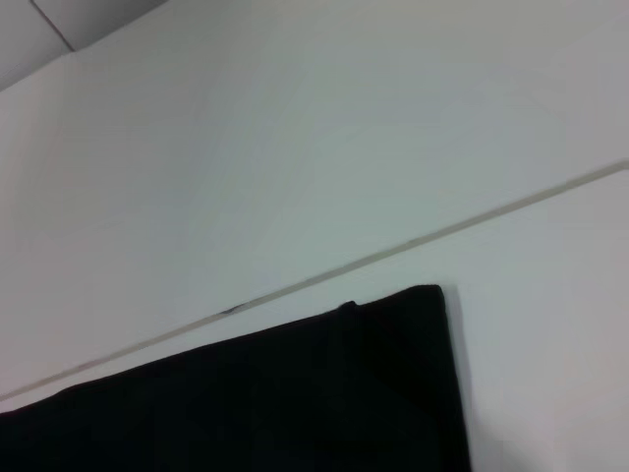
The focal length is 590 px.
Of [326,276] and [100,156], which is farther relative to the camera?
[100,156]

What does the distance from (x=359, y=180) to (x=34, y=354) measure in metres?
0.258

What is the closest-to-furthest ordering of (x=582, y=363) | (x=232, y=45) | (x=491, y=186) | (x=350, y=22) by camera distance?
(x=582, y=363), (x=491, y=186), (x=350, y=22), (x=232, y=45)

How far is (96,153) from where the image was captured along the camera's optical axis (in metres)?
0.594

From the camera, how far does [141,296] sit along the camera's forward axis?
408mm

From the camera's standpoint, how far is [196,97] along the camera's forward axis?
572 millimetres

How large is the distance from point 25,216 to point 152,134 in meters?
0.148

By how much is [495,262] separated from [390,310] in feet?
0.185

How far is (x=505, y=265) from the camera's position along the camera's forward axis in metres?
0.288

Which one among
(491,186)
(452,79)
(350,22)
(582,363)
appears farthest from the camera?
(350,22)

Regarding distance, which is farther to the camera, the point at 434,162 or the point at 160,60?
the point at 160,60

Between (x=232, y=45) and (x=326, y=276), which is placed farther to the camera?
(x=232, y=45)

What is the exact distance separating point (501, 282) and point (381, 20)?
0.301m

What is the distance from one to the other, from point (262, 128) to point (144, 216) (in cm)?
11.7

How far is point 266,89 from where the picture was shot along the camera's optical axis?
517mm

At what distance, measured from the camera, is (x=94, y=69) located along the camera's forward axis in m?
0.762

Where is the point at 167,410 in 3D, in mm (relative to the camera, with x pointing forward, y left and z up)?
(324, 83, -93)

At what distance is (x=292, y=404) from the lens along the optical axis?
0.286 metres

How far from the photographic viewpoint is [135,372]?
1.175 feet

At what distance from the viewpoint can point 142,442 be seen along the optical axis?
12.53 inches

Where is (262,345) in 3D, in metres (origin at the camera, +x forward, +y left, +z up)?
(0.321, 0.031, -0.058)

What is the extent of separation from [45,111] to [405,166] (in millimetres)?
556

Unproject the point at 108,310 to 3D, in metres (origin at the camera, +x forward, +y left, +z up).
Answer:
(0.415, 0.147, -0.050)
